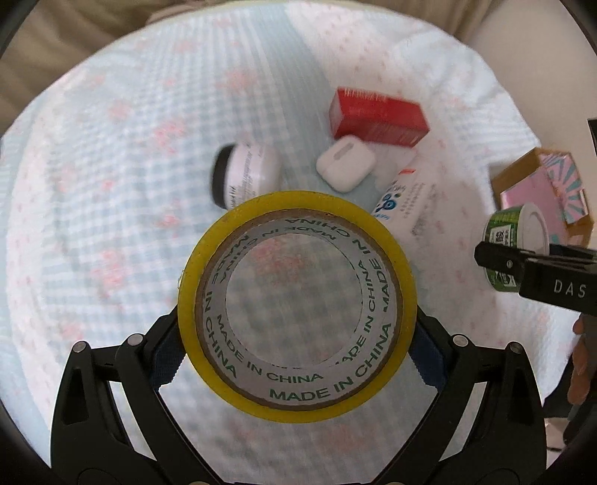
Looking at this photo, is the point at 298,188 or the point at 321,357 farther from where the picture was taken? the point at 298,188
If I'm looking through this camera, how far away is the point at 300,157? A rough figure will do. approx. 22 cm
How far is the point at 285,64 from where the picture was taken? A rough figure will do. approx. 28 cm
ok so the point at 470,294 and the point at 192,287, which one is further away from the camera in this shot the point at 470,294
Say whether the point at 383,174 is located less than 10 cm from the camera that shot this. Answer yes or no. no
